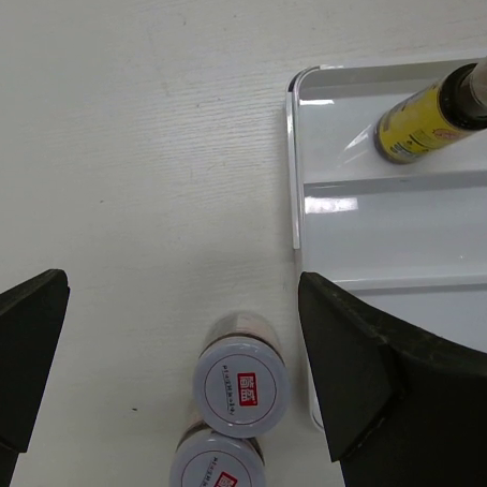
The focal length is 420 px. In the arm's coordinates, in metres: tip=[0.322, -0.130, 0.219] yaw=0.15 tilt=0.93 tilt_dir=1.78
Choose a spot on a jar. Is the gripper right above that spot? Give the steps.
Jar: pixel (240, 371)
Where the gripper would land: (210, 264)
Error right in the image ~ 0.024 m
Error up in the image ~ -0.063 m
Image right, in the arm's axes = (cos(yaw), sin(yaw)) = (cos(0.15), sin(0.15)) = (0.989, 0.149)
Image up, in the arm's axes = (-sin(yaw), cos(yaw)) = (-0.149, 0.989)
Move = error right * image right + error up * image up = 0.024 * (0.989, 0.149) + (-0.063) * (-0.149, 0.989) = (0.033, -0.059) m
Goal = tip + move = (0.322, -0.130) + (0.033, -0.059) = (0.355, -0.189) m
Distance to move = sqrt(0.033**2 + (-0.059)**2) = 0.068 m
Lined up (within 0.02 m)? 0.068 >= 0.02, so no
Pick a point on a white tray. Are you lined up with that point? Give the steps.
White tray: pixel (436, 239)
Where the gripper would land: (210, 264)
Error right in the image ~ 0.179 m
Error up in the image ~ 0.019 m
Image right, in the arm's axes = (cos(yaw), sin(yaw)) = (cos(0.15), sin(0.15)) = (0.989, 0.149)
Image up, in the arm's axes = (-sin(yaw), cos(yaw)) = (-0.149, 0.989)
Move = error right * image right + error up * image up = 0.179 * (0.989, 0.149) + 0.019 * (-0.149, 0.989) = (0.174, 0.045) m
Goal = tip + move = (0.322, -0.130) + (0.174, 0.045) = (0.496, -0.085) m
Distance to move = sqrt(0.174**2 + 0.045**2) = 0.180 m
Lined up (within 0.02 m)? 0.180 >= 0.02, so no
